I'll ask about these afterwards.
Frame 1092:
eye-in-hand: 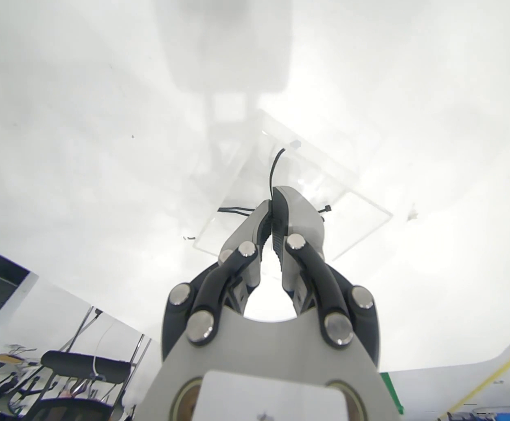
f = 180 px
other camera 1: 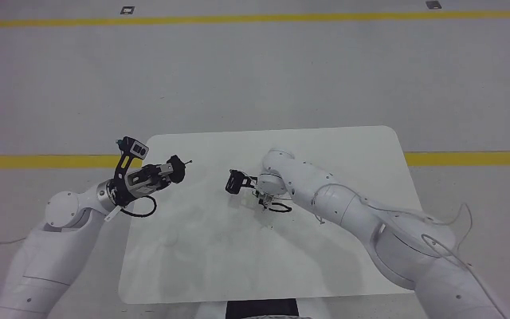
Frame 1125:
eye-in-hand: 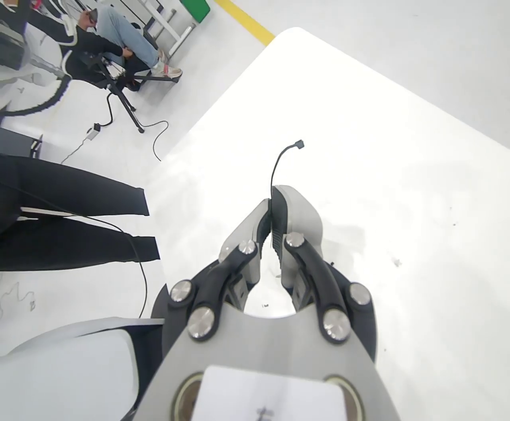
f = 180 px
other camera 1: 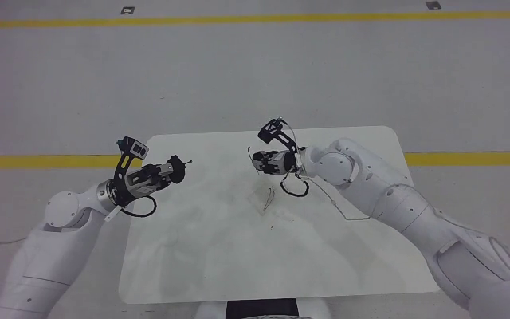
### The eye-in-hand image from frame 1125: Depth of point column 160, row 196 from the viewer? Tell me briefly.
Point column 160, row 196 appears at a camera distance of 0.490 metres.

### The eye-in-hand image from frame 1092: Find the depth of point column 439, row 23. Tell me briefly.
Relative to the camera, point column 439, row 23 sits at a depth of 0.077 metres.

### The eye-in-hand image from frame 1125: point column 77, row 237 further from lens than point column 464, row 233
Yes

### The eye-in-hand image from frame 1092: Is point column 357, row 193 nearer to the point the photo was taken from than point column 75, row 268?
Yes

